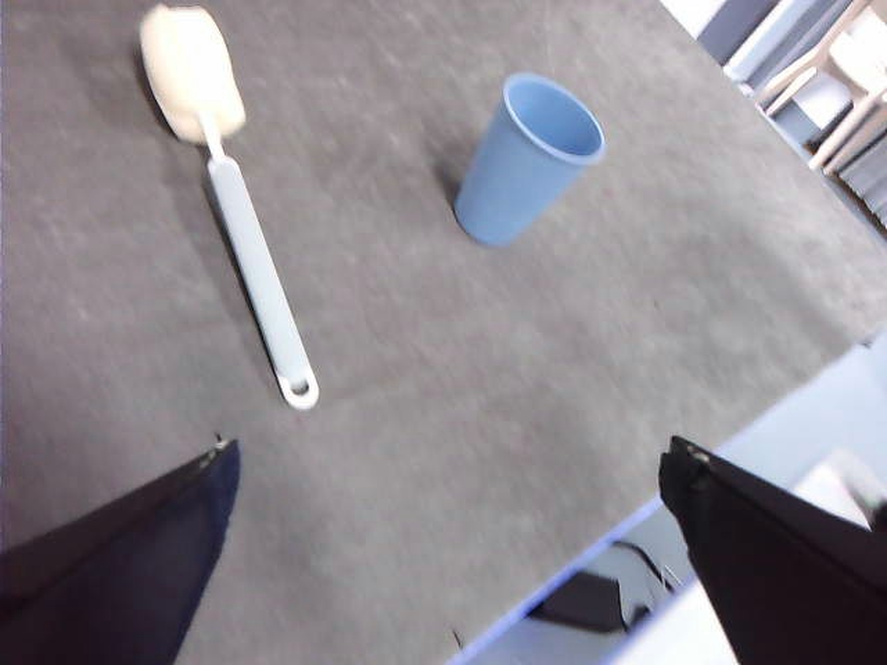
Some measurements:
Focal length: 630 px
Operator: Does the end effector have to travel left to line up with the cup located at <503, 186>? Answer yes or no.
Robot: No.
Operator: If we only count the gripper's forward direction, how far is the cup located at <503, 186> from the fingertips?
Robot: Roughly 0.351 m ahead of the tips.
